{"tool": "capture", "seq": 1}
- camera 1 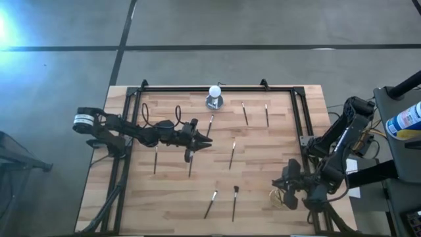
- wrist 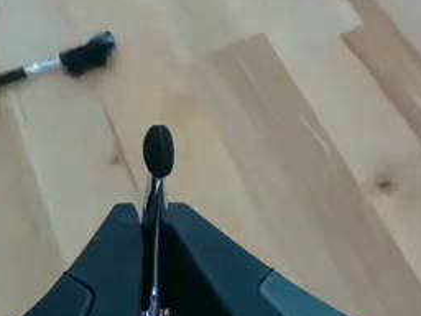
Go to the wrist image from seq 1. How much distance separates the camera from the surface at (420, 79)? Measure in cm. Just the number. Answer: 26.4
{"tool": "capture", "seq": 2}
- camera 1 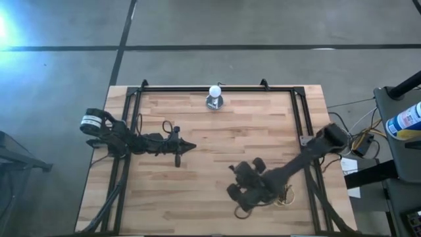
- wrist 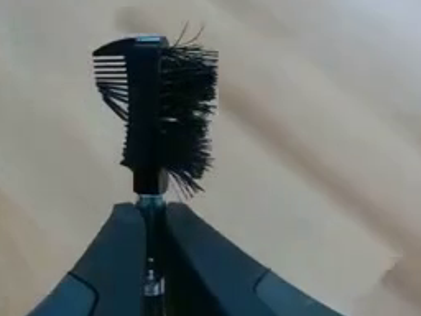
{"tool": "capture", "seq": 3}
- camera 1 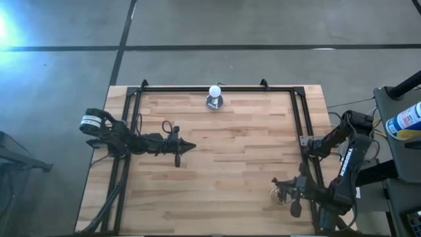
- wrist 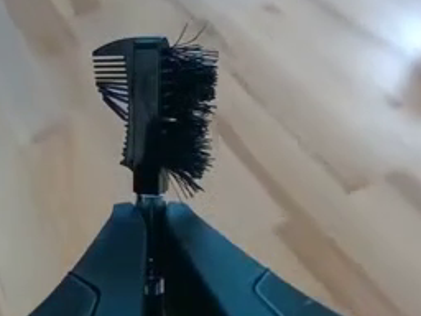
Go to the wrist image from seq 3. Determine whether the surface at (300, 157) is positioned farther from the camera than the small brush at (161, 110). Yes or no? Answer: Yes
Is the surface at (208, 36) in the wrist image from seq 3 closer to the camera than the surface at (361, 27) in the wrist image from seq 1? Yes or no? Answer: No
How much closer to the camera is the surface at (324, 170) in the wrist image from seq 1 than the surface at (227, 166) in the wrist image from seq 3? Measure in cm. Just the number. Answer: 11.6
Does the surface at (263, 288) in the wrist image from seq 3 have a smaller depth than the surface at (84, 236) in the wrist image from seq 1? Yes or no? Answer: Yes
